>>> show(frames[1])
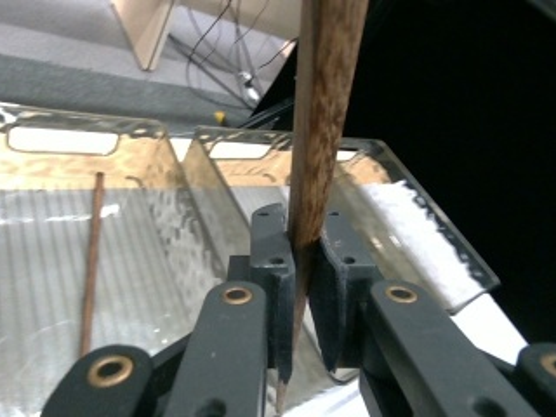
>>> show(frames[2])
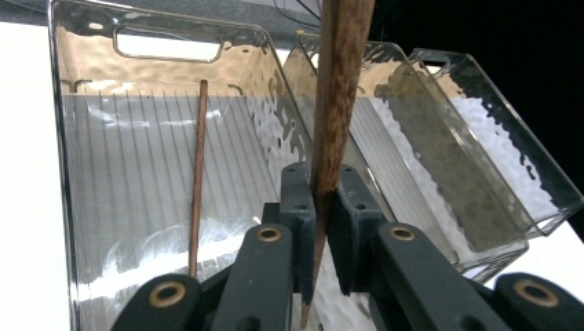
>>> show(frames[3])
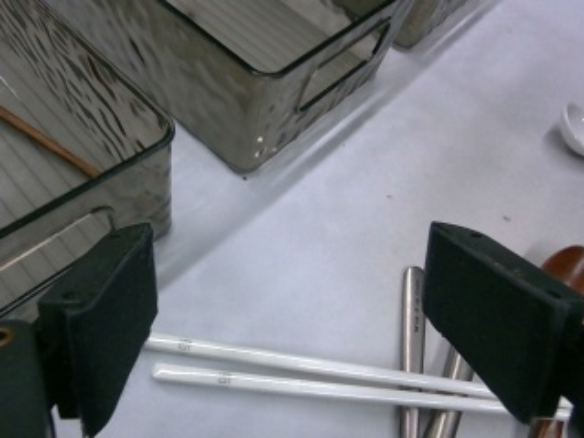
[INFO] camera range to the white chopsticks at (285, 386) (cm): 18.1
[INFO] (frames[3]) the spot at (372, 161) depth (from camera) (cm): 26.2
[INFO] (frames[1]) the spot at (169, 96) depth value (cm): 164.2
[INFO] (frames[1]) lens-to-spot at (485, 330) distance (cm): 54.4
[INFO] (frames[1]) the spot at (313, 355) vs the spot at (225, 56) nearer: spot at (313, 355)
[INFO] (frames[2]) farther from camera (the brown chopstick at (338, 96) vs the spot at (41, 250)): spot at (41, 250)
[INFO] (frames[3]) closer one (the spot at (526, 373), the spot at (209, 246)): spot at (526, 373)
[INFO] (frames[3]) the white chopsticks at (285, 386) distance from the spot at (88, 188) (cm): 12.1
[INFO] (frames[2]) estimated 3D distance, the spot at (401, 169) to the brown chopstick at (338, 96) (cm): 33.1
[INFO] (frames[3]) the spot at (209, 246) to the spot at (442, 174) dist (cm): 16.3
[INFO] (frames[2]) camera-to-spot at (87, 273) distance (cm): 18.6
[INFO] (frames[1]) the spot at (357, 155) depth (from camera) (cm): 58.7
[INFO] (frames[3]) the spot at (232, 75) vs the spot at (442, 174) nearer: spot at (232, 75)
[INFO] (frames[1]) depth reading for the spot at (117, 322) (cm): 28.1
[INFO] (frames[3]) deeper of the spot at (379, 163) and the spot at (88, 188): spot at (379, 163)
